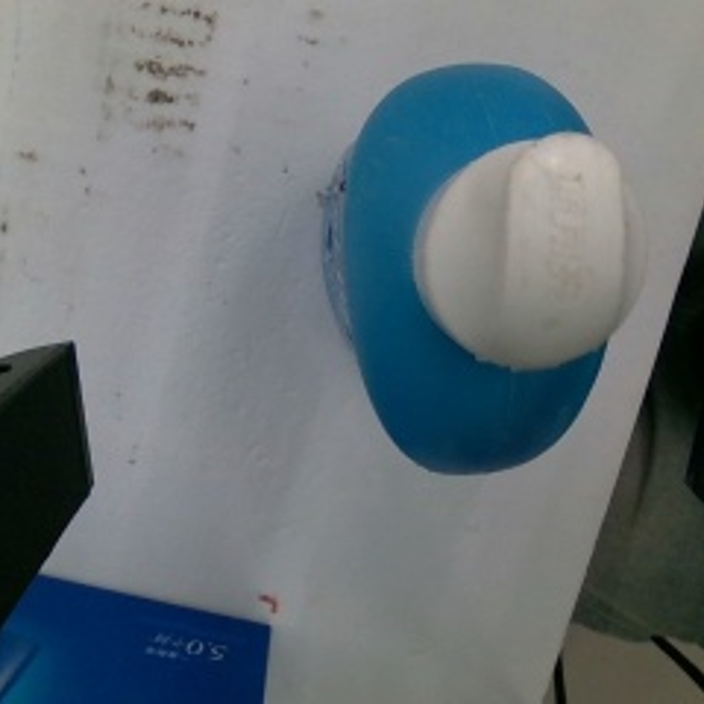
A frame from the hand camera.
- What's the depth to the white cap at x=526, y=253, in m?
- 0.085 m
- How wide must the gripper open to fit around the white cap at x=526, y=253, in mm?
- 30 mm
